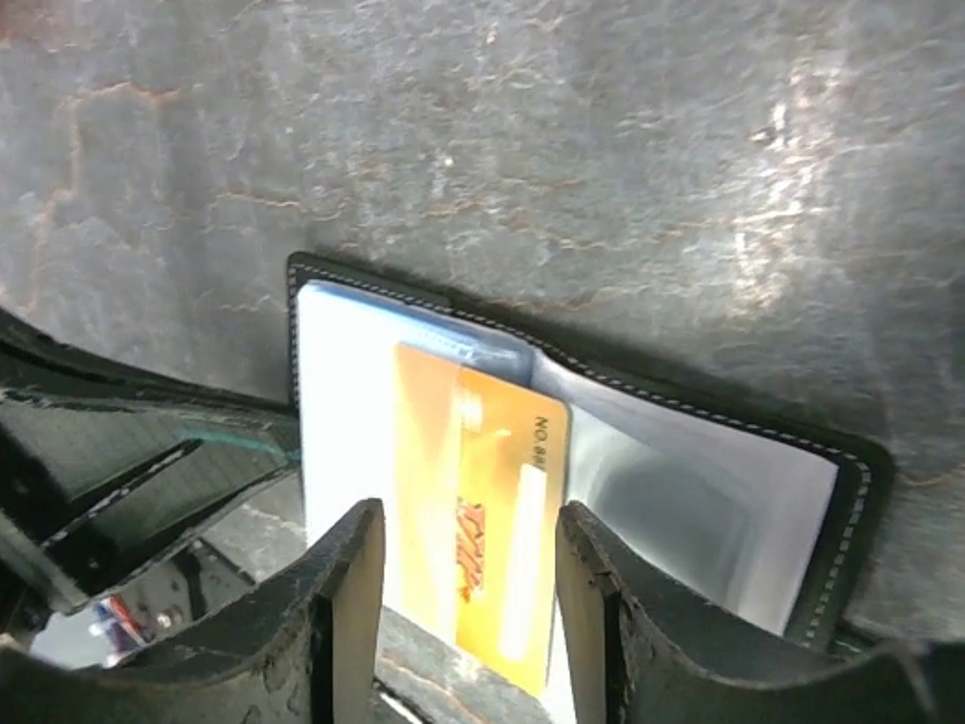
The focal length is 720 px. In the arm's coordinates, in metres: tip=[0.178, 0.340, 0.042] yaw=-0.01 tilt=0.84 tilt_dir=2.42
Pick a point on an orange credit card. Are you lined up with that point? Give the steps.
Orange credit card: pixel (478, 440)
Going straight down, the gripper lands at: (529, 484)
Offset right in the picture ≈ -0.014 m
Offset up in the picture ≈ 0.007 m
Picture right, in the arm's axes = (cos(yaw), sin(yaw)) = (cos(-0.01), sin(-0.01)) = (1.000, -0.010)
Picture up, in the arm's axes = (-sin(yaw), cos(yaw)) = (0.010, 1.000)
Move = offset right * picture right + offset up * picture up = -0.014 * (1.000, -0.010) + 0.007 * (0.010, 1.000) = (-0.014, 0.007) m
Target = tip + move = (0.178, 0.340) + (-0.014, 0.007) = (0.164, 0.347) m
Distance to move = sqrt((-0.014)^2 + 0.007^2) = 0.016 m
Lined up (within 0.02 m)? 0.016 < 0.02, so yes
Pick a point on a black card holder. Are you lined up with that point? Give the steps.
Black card holder: pixel (862, 463)
Going straight down, the gripper lands at: (529, 484)
Offset right in the picture ≈ 0.065 m
Offset up in the picture ≈ 0.021 m
Picture right, in the arm's axes = (cos(yaw), sin(yaw)) = (cos(-0.01), sin(-0.01)) = (1.000, -0.010)
Picture up, in the arm's axes = (-sin(yaw), cos(yaw)) = (0.010, 1.000)
Move = offset right * picture right + offset up * picture up = 0.065 * (1.000, -0.010) + 0.021 * (0.010, 1.000) = (0.065, 0.020) m
Target = tip + move = (0.178, 0.340) + (0.065, 0.020) = (0.243, 0.360) m
Distance to move = sqrt(0.065^2 + 0.020^2) = 0.068 m
Lined up (within 0.02 m)? 0.068 >= 0.02, so no
